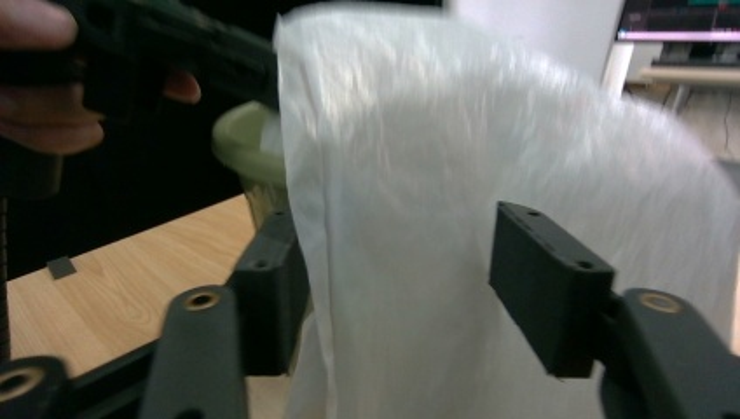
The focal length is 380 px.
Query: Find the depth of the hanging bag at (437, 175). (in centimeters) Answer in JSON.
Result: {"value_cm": 11.3}
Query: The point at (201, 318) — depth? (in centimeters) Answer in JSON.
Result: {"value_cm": 6.1}
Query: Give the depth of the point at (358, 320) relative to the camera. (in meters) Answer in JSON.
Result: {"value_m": 0.101}
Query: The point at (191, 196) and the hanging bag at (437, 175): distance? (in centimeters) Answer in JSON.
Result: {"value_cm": 129.8}
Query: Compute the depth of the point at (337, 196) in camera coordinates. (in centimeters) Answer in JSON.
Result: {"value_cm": 9.5}
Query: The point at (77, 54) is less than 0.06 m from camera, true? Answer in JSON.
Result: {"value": false}
